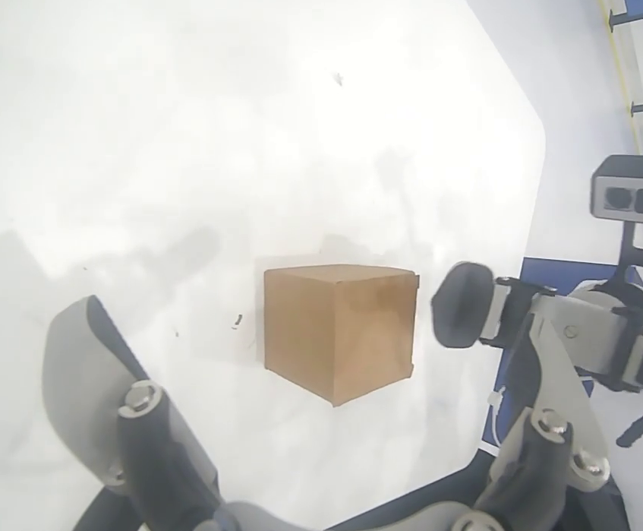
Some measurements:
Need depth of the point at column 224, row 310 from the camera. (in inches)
10.3

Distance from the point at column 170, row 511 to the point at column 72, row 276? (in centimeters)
18.0

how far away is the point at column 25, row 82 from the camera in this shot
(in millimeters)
183

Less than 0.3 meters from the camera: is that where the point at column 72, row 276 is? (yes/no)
Yes

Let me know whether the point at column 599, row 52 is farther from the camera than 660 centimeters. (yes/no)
No

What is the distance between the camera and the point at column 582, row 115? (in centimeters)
277.5

